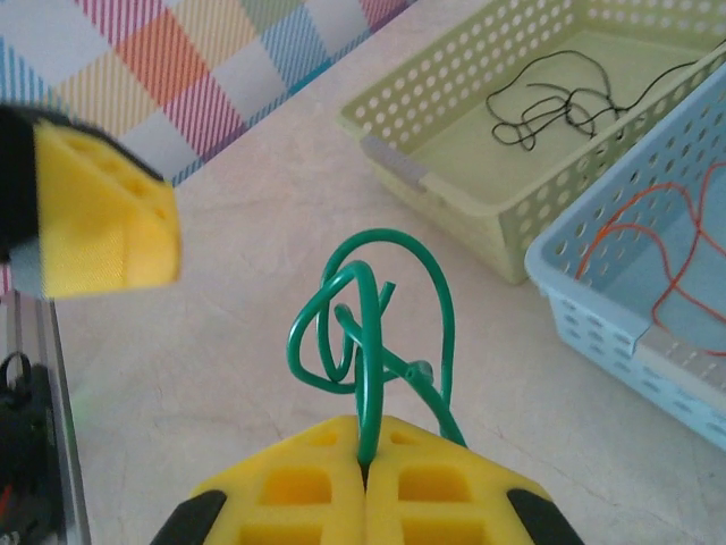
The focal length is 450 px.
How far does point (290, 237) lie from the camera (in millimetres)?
437

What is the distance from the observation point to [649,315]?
10.00 inches

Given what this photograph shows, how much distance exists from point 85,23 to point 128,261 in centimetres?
54.5

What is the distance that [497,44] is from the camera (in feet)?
1.373

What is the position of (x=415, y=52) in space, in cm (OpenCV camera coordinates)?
(5.1, -19.5, 39.1)

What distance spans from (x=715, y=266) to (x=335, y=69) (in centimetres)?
53.7

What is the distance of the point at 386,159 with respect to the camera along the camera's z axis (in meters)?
0.311

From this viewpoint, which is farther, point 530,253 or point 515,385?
point 515,385

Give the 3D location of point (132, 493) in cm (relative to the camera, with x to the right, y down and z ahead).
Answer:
(-16.5, 16.0, 32.3)

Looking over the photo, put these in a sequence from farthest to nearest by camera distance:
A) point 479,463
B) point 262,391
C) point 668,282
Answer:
1. point 262,391
2. point 668,282
3. point 479,463

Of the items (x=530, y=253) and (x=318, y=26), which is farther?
(x=318, y=26)

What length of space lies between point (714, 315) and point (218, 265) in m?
0.400

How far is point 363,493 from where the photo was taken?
64mm

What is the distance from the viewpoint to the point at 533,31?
1.406ft

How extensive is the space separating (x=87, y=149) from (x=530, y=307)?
10.11 inches

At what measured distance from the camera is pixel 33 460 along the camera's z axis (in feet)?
1.217

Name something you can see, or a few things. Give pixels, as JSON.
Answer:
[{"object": "coiled green cable", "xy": [365, 298]}]

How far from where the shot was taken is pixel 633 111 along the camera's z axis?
0.246 m
